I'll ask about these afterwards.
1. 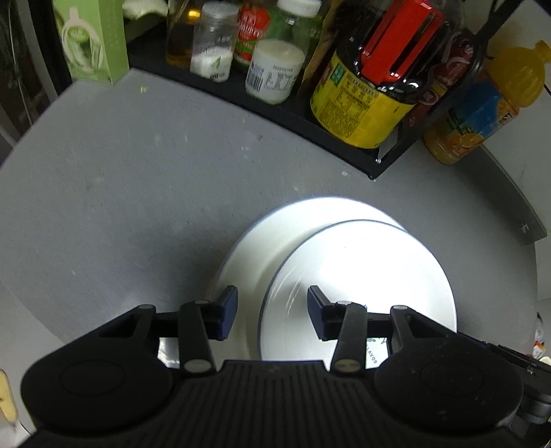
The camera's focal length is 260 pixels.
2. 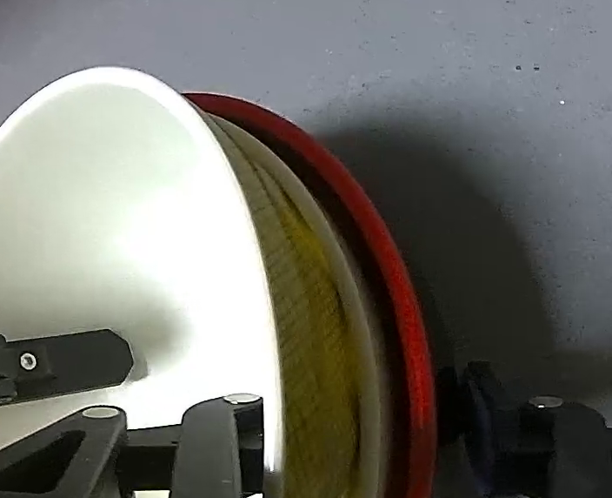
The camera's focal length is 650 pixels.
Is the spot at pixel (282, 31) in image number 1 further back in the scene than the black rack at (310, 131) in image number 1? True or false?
false
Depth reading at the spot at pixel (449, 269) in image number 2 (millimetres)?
Approximately 195 mm.
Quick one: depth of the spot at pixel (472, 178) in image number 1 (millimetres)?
Close to 378 mm.
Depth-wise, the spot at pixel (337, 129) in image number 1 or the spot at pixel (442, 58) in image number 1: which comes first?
The spot at pixel (442, 58) in image number 1, it seems.
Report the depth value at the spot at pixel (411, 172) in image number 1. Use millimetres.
The depth is 313 mm.
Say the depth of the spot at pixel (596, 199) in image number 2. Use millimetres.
175 mm, roughly.
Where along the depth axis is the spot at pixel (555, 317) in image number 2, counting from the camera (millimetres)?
About 175 mm.
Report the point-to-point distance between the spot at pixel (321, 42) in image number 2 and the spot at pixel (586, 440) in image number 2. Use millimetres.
That's roughly 191 mm.
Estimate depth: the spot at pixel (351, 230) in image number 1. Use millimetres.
It's 169 mm away.
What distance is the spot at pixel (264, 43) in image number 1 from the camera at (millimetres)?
The spot at pixel (264, 43) in image number 1 sits about 212 mm away.
